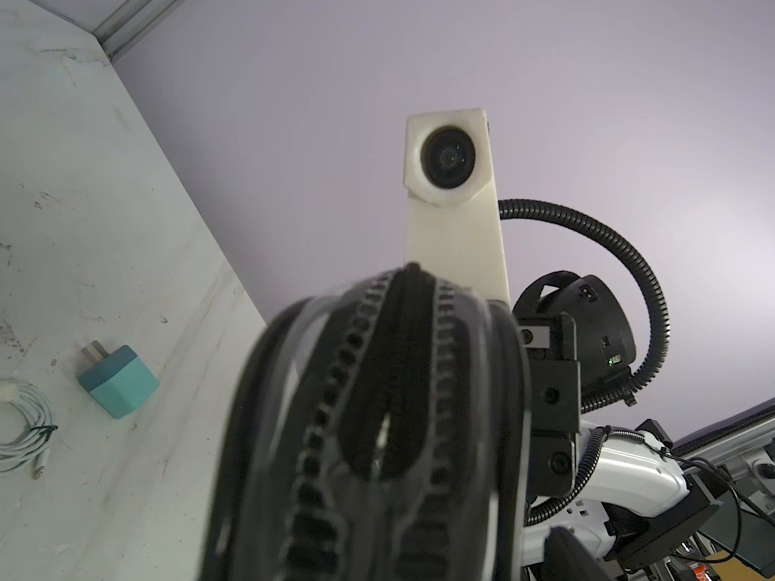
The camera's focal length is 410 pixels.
Operator: How big is the teal plug along its longest side (metres)?
Robot: About 0.073 metres
Operator: In this picture, how far from the camera is the teal plug (metres)?
Robot: About 0.342 metres
